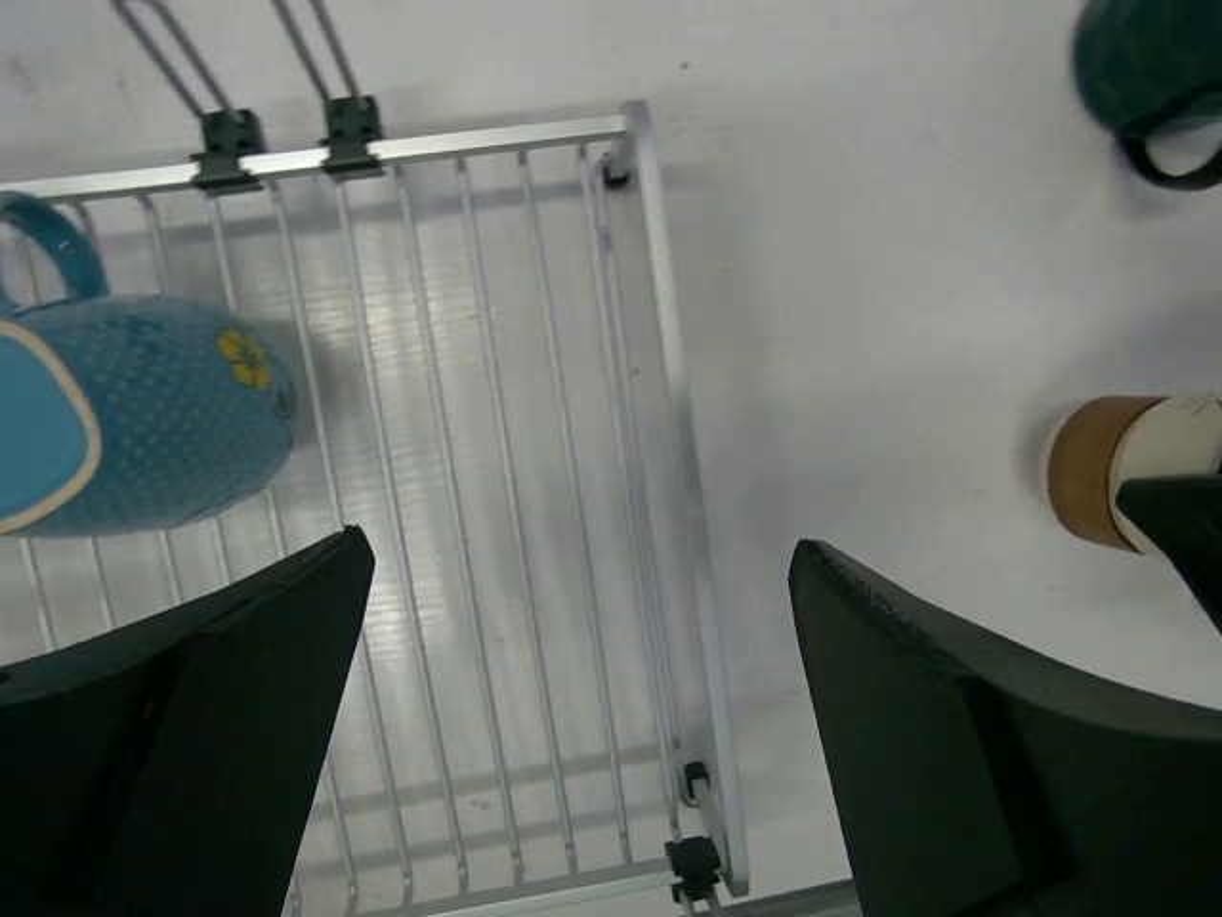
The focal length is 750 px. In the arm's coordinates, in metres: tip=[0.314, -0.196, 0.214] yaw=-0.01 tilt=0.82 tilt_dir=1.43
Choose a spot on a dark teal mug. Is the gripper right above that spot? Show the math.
Dark teal mug: pixel (1146, 67)
Spot straight below the gripper: (539, 468)
Gap right in the picture ≈ 0.256 m
Gap up in the picture ≈ 0.178 m
Picture right, in the arm's axes = (cos(yaw), sin(yaw)) = (cos(-0.01), sin(-0.01)) = (1.000, -0.010)
Picture up, in the arm's axes = (-sin(yaw), cos(yaw)) = (0.010, 1.000)
Move = gap right × picture right + gap up × picture up = 0.256 × (1.000, -0.010) + 0.178 × (0.010, 1.000) = (0.258, 0.175) m
New position = tip + move = (0.314, -0.196) + (0.258, 0.175) = (0.572, -0.021) m
Length of the move = √(0.258² + 0.175²) = 0.312 m
Lined up (within 0.02 m)? 0.312 ≥ 0.02, so no
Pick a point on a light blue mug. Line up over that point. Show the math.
Light blue mug: pixel (144, 411)
Spot straight below the gripper: (539, 468)
Gap right in the picture ≈ -0.113 m
Gap up in the picture ≈ 0.026 m
Picture right, in the arm's axes = (cos(yaw), sin(yaw)) = (cos(-0.01), sin(-0.01)) = (1.000, -0.010)
Picture up, in the arm's axes = (-sin(yaw), cos(yaw)) = (0.010, 1.000)
Move = gap right × picture right + gap up × picture up = -0.113 × (1.000, -0.010) + 0.026 × (0.010, 1.000) = (-0.113, 0.027) m
New position = tip + move = (0.314, -0.196) + (-0.113, 0.027) = (0.201, -0.169) m
Length of the move = √((-0.113)² + 0.027²) = 0.116 m
Lined up before the move (within 0.02 m)? 0.116 ≥ 0.02, so no
